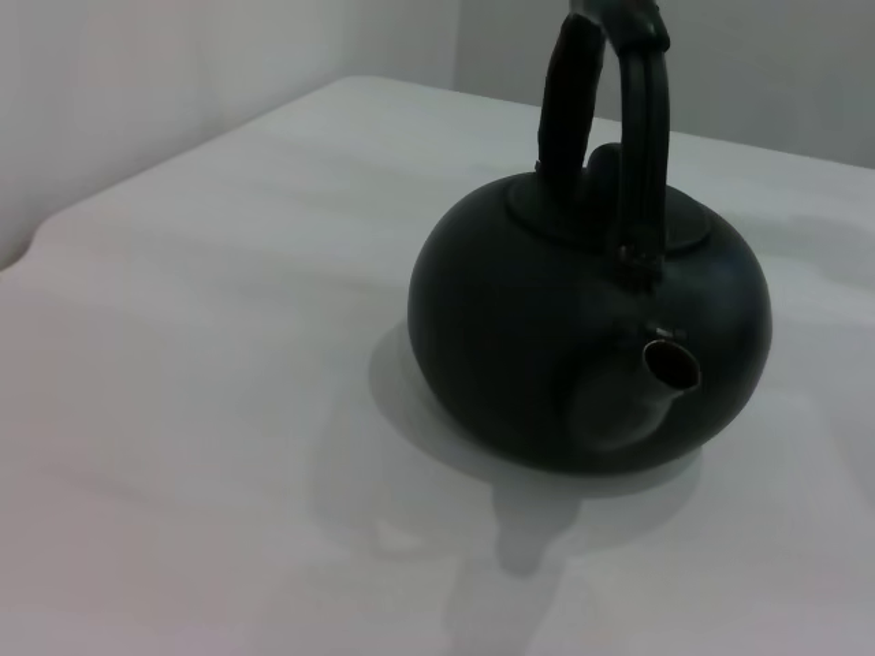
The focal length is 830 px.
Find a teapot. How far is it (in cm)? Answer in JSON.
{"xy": [548, 354], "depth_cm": 25.8}
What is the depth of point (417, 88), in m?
0.73
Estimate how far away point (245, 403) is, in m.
0.33
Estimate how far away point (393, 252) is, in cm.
44.9
